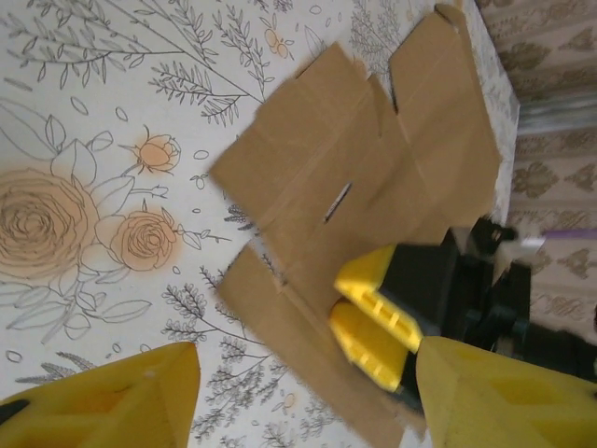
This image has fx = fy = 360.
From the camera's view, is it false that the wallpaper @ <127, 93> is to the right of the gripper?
yes
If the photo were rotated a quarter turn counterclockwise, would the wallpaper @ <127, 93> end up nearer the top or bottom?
bottom
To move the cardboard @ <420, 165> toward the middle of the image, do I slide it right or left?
left
